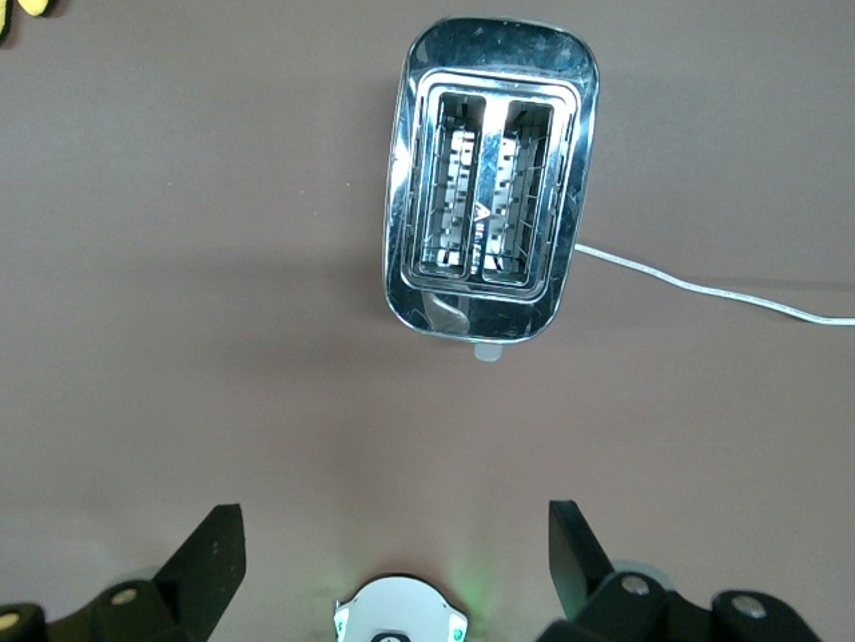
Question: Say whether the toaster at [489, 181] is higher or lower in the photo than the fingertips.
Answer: higher

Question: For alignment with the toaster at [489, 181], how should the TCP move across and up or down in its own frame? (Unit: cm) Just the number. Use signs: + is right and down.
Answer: (5.9, -14.1)

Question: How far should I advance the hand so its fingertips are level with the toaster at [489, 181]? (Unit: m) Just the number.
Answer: 0.255

